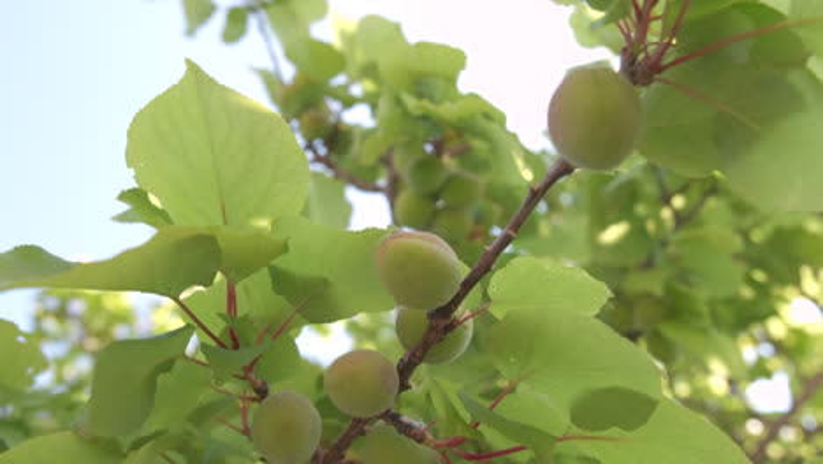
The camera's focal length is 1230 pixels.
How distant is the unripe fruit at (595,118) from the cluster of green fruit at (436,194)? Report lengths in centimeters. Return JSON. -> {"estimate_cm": 35.8}
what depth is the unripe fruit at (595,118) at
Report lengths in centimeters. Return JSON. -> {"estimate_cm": 40.3}
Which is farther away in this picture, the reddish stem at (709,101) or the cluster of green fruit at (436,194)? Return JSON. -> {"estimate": "cluster of green fruit"}
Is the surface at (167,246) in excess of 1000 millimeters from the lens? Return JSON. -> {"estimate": false}
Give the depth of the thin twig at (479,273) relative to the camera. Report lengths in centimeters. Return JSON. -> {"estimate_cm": 41.6}
